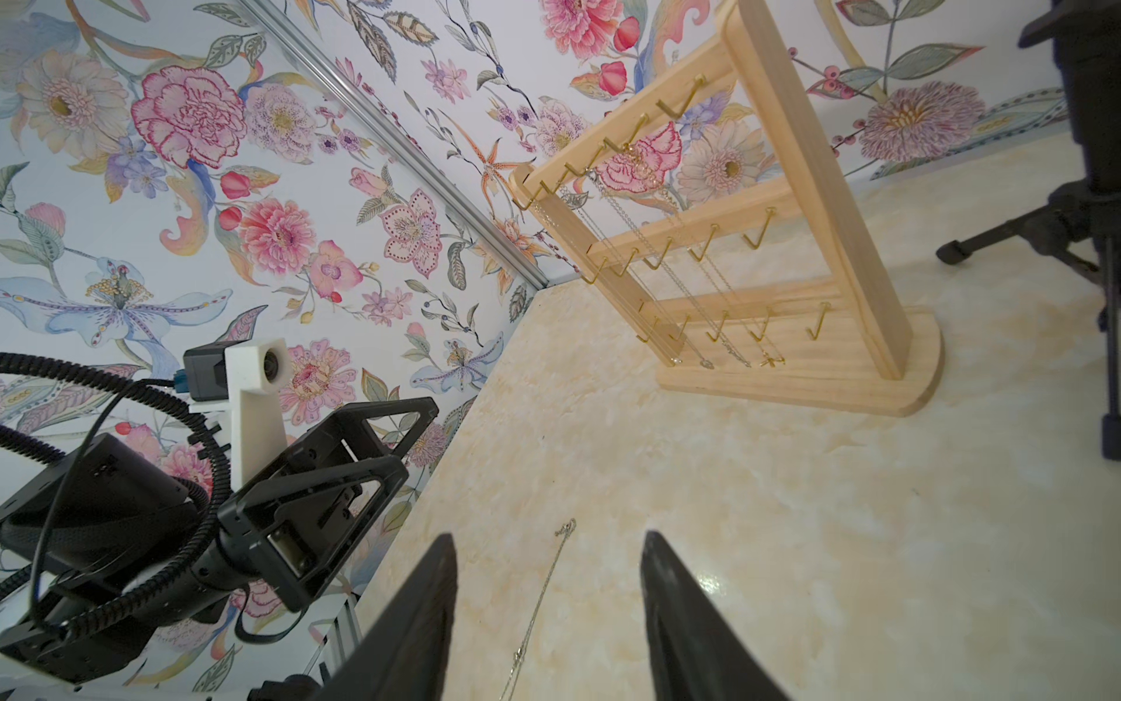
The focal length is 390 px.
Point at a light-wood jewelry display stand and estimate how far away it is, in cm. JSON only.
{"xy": [838, 342], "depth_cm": 34.1}
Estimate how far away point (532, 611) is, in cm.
42.3
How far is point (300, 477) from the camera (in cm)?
22.0
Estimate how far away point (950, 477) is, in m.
0.250
